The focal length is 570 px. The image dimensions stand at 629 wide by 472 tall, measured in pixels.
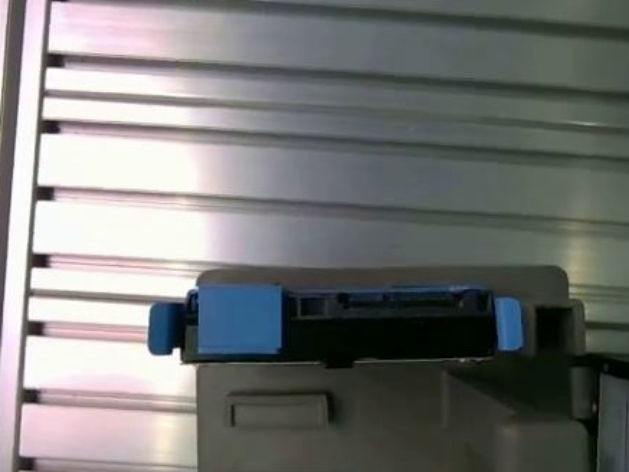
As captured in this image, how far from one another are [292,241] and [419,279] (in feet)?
0.25

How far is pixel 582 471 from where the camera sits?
0.18 meters

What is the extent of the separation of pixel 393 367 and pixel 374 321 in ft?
0.50

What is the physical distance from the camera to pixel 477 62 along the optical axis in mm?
347

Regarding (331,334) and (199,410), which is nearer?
(331,334)

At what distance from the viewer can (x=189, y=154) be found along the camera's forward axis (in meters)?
0.34

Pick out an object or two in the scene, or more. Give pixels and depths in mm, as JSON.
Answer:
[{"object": "disk", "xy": [337, 323], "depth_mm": 180}, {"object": "holder", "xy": [380, 423], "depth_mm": 317}]

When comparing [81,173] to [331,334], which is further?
[81,173]

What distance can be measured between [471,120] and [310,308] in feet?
0.69

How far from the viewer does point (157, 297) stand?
1.100 ft

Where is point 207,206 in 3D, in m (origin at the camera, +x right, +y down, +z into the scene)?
(-0.062, -0.017, 0.341)

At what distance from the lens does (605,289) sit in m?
0.33

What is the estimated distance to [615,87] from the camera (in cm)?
34.5

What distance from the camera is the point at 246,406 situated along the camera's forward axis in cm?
31.2

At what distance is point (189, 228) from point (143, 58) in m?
0.10

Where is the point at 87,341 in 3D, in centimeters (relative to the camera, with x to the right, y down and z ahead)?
(-13.3, 6.2, 33.3)

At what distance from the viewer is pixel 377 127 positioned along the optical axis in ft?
1.13

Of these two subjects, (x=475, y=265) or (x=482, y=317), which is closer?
(x=482, y=317)
